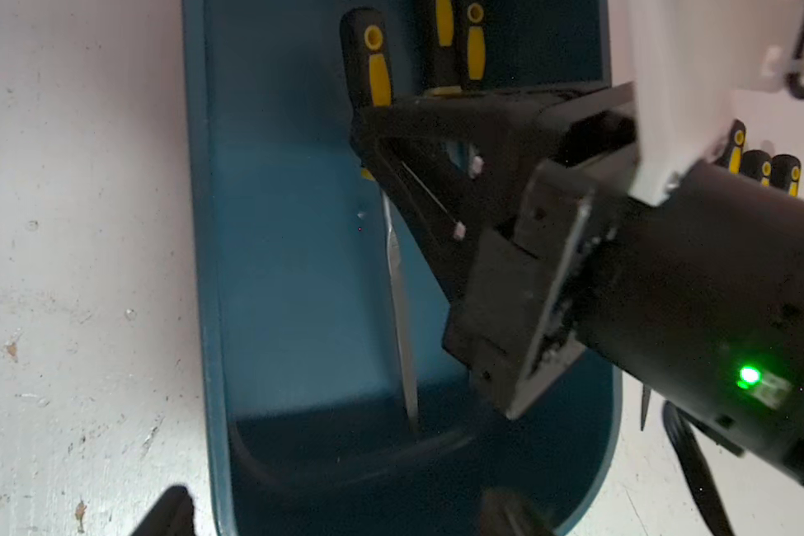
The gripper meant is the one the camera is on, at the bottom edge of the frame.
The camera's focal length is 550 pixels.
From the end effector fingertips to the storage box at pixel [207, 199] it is 8.8 centimetres.
